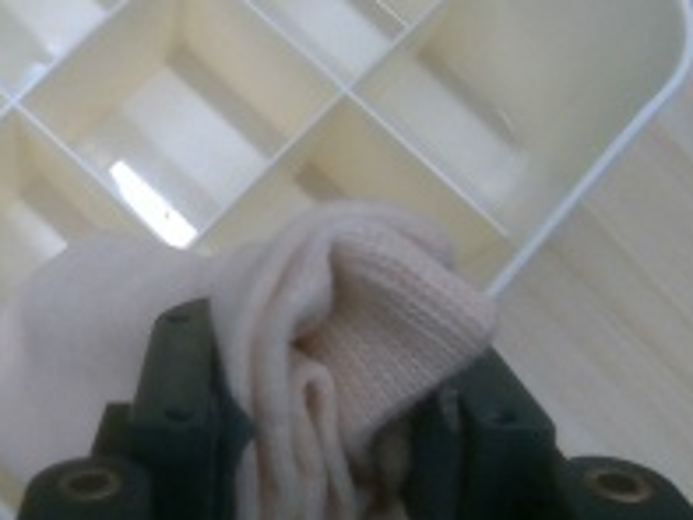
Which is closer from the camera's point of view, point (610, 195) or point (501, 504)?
point (501, 504)

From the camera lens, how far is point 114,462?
6.8cm

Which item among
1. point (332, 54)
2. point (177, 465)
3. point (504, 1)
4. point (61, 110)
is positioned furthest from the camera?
point (332, 54)

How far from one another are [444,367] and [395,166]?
0.134m

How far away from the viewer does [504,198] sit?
0.845 feet

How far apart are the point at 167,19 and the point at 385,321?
0.166m

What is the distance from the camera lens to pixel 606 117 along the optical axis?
0.222 m

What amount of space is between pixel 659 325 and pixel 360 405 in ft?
0.664

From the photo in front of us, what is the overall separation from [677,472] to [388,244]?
205mm

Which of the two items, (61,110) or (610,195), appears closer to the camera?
(61,110)

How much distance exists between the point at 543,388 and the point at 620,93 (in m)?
0.091

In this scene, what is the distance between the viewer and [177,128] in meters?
0.241

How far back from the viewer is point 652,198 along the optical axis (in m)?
0.275

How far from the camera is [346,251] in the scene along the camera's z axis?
0.289 feet

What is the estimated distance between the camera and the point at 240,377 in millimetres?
83

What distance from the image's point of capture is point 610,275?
0.265 metres

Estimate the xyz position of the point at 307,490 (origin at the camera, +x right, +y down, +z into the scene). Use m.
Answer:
(-0.004, 0.026, 0.085)

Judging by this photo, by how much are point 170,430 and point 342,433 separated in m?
0.025

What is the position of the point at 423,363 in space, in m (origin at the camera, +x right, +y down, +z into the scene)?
(0.008, 0.012, 0.088)

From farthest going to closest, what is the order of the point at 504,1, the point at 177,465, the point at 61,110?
1. the point at 504,1
2. the point at 61,110
3. the point at 177,465

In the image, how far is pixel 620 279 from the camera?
0.266 metres

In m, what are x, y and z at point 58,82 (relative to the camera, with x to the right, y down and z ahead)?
(-0.077, -0.047, 0.197)

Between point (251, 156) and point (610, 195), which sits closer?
point (251, 156)
